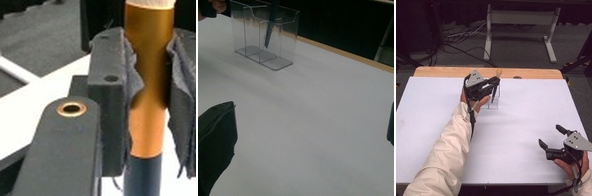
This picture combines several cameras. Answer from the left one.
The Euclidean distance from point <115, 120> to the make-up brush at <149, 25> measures 3.3 centimetres.
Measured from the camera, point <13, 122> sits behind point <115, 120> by 29.2 centimetres.
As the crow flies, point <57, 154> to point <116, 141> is 2.6 centimetres.
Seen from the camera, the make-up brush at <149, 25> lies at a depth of 10.0 centimetres.
